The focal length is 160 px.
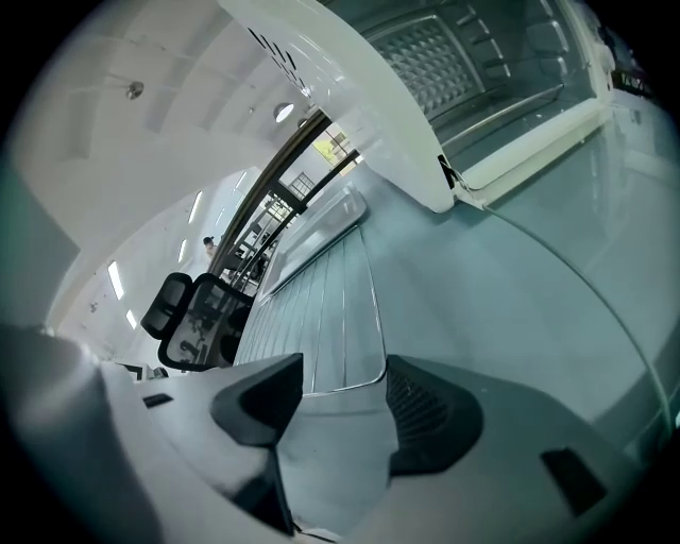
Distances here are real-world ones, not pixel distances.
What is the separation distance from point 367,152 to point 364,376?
288 millimetres

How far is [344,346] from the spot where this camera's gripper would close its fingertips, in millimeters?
41

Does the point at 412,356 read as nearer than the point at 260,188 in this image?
Yes

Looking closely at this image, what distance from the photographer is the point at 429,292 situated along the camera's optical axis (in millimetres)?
116

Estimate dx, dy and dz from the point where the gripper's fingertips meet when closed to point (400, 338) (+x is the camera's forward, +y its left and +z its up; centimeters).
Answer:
(0.6, -5.0, 0.6)

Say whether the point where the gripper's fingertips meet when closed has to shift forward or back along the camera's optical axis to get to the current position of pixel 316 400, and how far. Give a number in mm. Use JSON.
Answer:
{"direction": "forward", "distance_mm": 22}

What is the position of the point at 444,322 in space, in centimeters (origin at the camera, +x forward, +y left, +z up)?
(9.7, -6.9, -3.1)

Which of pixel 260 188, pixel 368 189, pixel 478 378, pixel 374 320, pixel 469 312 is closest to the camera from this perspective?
pixel 478 378

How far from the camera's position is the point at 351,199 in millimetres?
332

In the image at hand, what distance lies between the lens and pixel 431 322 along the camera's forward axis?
0.103m

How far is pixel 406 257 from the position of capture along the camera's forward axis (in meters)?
0.150

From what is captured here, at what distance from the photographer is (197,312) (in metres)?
0.628

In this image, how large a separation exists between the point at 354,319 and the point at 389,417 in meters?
0.089

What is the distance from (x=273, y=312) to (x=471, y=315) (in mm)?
316

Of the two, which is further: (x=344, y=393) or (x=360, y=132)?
(x=360, y=132)

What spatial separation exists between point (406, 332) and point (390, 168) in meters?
0.177

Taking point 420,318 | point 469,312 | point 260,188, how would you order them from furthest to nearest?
point 260,188 > point 420,318 > point 469,312

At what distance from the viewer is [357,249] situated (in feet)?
0.708

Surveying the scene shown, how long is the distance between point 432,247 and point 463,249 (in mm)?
28

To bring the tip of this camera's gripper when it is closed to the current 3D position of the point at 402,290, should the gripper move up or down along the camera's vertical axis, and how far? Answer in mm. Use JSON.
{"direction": "up", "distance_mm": 41}

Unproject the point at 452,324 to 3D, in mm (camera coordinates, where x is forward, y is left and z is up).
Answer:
(92, -72, -32)

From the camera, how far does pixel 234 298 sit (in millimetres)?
771

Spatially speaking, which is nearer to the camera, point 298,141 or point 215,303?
point 298,141

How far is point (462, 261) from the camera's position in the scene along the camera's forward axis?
107 mm

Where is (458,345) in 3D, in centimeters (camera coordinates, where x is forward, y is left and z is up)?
(8.3, -7.2, -4.3)

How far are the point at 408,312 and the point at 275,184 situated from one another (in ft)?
2.620

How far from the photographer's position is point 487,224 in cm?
10.4
